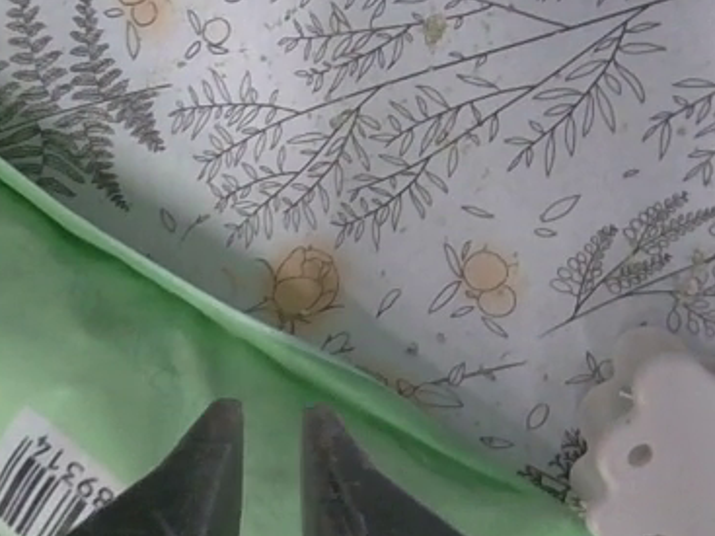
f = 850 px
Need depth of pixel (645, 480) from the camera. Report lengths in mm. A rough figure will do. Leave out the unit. 189
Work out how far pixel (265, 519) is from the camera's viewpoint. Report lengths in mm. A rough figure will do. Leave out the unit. 176
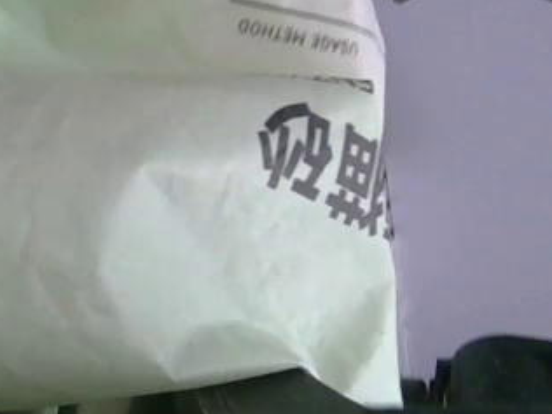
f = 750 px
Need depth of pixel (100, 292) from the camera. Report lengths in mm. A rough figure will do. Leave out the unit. 81
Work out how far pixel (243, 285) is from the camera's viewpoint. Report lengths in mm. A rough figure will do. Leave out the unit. 95
